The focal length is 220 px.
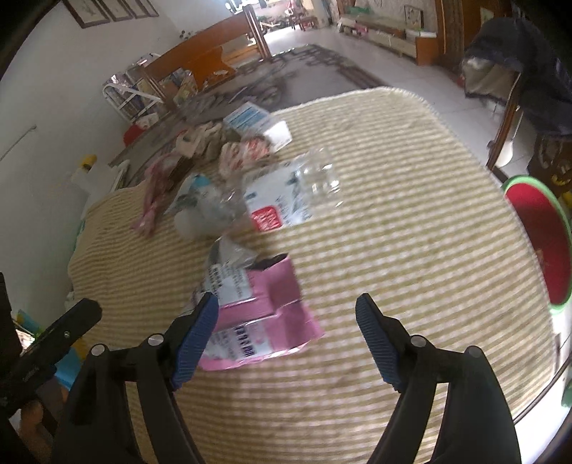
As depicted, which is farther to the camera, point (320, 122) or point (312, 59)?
point (312, 59)

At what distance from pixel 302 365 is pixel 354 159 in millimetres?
222

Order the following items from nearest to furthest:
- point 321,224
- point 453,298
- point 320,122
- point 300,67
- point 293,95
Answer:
point 453,298, point 321,224, point 320,122, point 293,95, point 300,67

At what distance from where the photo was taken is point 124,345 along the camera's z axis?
0.237 m

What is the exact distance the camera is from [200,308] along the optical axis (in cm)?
9.3

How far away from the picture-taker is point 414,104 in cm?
24.1

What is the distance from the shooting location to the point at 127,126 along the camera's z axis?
0.807 meters

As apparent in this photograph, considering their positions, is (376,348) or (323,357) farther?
(323,357)

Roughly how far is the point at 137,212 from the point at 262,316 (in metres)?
0.358

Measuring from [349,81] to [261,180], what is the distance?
307 millimetres

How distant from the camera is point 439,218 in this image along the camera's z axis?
0.174 m

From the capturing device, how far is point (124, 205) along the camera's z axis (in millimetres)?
378

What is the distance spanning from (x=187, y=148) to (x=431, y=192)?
1.022ft

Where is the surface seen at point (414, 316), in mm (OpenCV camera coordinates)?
(105, 63, 151)

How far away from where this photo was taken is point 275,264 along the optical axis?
6.04 inches

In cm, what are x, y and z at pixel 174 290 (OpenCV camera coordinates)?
(-13.8, 6.2, 24.2)

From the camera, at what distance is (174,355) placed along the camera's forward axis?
65mm

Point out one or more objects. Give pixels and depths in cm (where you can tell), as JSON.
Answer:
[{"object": "red bin", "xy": [543, 243]}, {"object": "flattened pink carton", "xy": [257, 314], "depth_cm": 13.5}]
